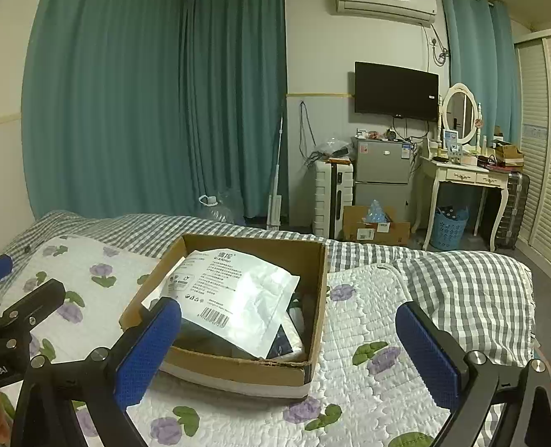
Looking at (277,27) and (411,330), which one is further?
(277,27)

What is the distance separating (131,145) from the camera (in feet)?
4.770

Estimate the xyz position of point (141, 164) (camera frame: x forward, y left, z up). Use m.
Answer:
(1.589, 0.934, 0.412)

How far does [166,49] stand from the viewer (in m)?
1.620

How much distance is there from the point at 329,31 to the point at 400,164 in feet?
4.110

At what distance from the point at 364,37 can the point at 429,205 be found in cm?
148.0

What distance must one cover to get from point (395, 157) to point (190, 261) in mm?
1697

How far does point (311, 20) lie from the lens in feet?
5.398

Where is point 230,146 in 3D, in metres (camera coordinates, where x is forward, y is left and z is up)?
(2.190, 0.401, 0.683)

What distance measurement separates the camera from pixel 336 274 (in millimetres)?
443

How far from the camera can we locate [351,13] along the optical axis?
1538mm

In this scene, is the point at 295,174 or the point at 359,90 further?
the point at 295,174

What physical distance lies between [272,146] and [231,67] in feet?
2.696

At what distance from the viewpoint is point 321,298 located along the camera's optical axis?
266 millimetres

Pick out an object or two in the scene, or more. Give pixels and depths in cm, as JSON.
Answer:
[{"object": "white dressing table", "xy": [461, 179], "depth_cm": 148.8}, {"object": "floor box", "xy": [374, 229], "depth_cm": 146.3}, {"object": "grey checked blanket", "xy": [470, 284], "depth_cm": 28.2}, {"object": "small fridge", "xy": [382, 175], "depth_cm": 167.2}]

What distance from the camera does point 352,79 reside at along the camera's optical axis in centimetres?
177.2

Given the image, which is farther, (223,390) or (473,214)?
(473,214)

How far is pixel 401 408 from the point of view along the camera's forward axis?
0.594ft
